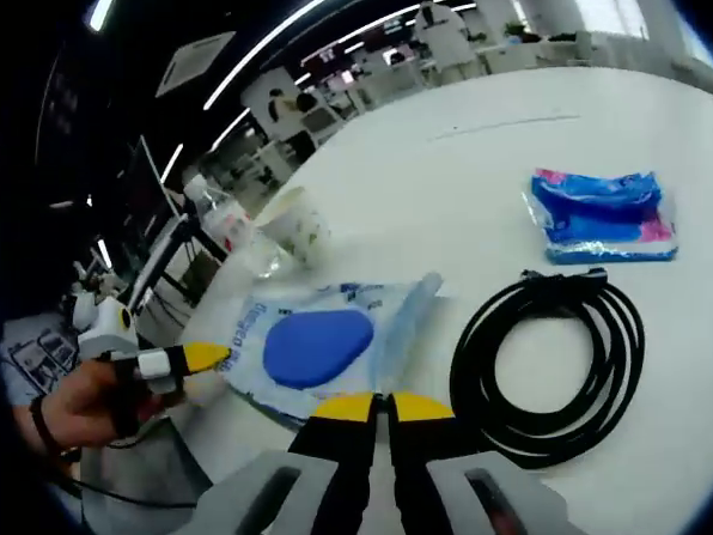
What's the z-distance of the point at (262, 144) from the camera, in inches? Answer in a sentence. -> From where the picture was taken, the point at (262, 144) is about 166.5 in away.
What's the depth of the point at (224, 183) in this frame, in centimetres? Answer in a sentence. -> The camera sees the point at (224, 183) at a depth of 445.6 cm.
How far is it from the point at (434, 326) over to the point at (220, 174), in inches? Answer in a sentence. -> The 3D distance between the point at (434, 326) and the point at (220, 174) comes to 214.6 in.
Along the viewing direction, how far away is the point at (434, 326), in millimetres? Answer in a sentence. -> Looking through the camera, the point at (434, 326) is about 170 mm away.
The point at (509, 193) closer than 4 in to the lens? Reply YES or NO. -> NO.
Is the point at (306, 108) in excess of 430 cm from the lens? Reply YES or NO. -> NO.
